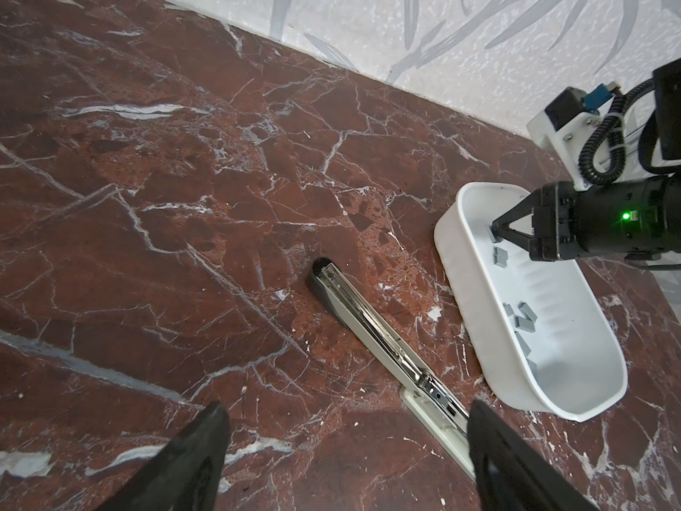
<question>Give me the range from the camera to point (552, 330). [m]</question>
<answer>0.367 m</answer>
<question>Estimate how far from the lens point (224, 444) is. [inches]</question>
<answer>3.7 in</answer>
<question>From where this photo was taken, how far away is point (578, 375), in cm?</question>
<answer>33.0 cm</answer>
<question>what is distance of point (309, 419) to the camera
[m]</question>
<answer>0.236 m</answer>
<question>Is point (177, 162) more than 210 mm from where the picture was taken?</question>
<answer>Yes</answer>
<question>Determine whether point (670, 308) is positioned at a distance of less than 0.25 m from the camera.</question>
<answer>No</answer>
